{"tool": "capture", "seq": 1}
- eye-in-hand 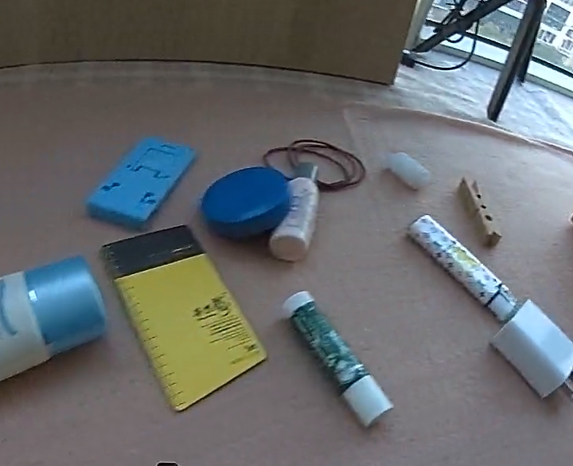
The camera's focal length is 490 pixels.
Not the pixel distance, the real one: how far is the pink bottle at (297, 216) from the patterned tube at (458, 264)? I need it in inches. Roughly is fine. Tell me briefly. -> Around 4 in, point to point.
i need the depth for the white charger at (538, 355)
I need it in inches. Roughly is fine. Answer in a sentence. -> The depth is 9 in.
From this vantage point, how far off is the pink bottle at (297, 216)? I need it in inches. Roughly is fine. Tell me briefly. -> 10 in.
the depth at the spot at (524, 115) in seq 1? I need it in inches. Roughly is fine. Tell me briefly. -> Somewhere near 20 in.
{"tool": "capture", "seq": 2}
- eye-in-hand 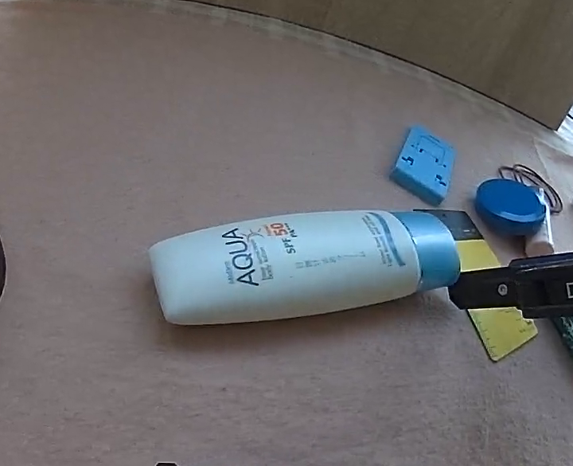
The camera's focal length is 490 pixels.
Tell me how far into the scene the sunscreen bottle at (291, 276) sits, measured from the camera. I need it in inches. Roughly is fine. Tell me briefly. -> 7 in from the camera.
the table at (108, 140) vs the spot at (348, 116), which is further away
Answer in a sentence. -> The more distant is the spot at (348, 116).
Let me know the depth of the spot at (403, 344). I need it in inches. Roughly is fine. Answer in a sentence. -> The depth is 8 in.
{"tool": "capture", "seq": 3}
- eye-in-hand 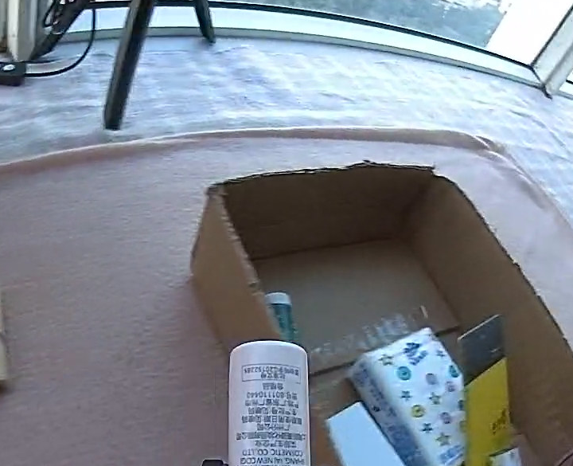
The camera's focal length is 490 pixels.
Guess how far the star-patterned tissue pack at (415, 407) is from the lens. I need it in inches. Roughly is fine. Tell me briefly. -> About 8 in.
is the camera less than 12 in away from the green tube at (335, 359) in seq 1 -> yes
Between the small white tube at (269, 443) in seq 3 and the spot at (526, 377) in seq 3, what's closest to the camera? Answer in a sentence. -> The small white tube at (269, 443) in seq 3 is closer to the camera.
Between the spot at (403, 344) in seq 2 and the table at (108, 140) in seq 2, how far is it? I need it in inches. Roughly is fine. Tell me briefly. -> Best guess: 7 in.
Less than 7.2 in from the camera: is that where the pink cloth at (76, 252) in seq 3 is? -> no
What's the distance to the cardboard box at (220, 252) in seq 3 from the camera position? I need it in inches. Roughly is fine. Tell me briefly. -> Around 9 in.
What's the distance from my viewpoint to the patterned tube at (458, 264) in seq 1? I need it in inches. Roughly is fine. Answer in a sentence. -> It's roughly 11 in from the lens.
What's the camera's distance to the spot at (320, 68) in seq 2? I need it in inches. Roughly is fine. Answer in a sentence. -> It's 13 in away.
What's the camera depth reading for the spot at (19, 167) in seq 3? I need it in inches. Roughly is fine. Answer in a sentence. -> It's roughly 10 in from the lens.
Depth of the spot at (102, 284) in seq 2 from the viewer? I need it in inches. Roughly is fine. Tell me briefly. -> Estimated at 7 in.
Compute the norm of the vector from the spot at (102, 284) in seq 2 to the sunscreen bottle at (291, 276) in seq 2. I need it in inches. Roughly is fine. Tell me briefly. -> Somewhere around 3 in.
